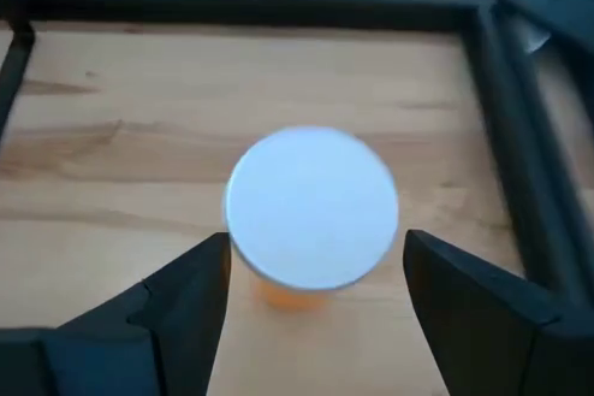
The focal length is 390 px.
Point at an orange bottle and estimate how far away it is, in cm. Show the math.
Position in the image: (310, 220)
Edges: (273, 134), (350, 285)
Apparent span = sqrt((350 - 273)^2 + (285 - 134)^2) = 169 px
Physical span: about 5.0 cm
Depth = focal length * physical span / apparent span = 390 * 5.0 / 169 = 11.5 cm
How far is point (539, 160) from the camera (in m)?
0.185
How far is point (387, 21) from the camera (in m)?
0.230
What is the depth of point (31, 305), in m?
0.154
